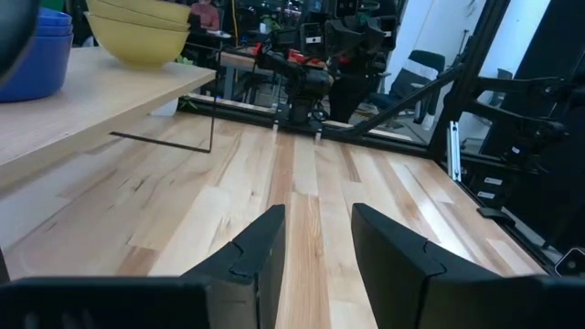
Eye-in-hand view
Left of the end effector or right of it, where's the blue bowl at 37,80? left
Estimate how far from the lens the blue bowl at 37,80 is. 21.5 centimetres
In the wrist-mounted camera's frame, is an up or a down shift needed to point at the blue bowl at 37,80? up
